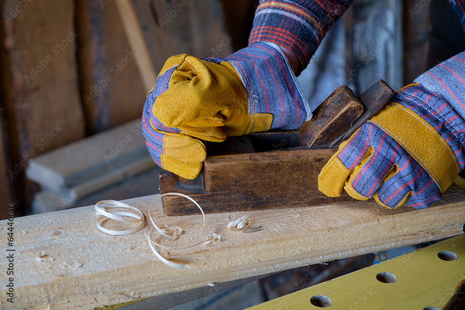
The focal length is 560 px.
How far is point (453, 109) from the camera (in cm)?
58.4
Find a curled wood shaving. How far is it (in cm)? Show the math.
Location: (172, 229)
Edge pixels: (164, 262), (179, 193)
Size in the image = √((179 − 164)² + (262 − 193)²) = 71 px
Actual size ≈ 7.5 cm
Distance from the camera = focal length × actual size ÷ size in the image = 560 × 7.5 ÷ 71 = 59.2 cm
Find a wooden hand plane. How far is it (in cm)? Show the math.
Location: (275, 161)
Edge pixels: (167, 214), (392, 95)
Size in the image = √((392 − 167)² + (214 − 95)²) = 255 px
Actual size ≈ 28.0 cm
Distance from the camera = focal length × actual size ÷ size in the image = 560 × 28.0 ÷ 255 = 61.5 cm
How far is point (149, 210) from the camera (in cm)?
62.8
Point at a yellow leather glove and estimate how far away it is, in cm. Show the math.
Location: (217, 103)
Edge pixels: (143, 133), (293, 73)
Size in the image = √((293 − 143)² + (133 − 73)²) = 162 px
Actual size ≈ 17.3 cm
Distance from the camera = focal length × actual size ÷ size in the image = 560 × 17.3 ÷ 162 = 59.8 cm
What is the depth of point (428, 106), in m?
0.59
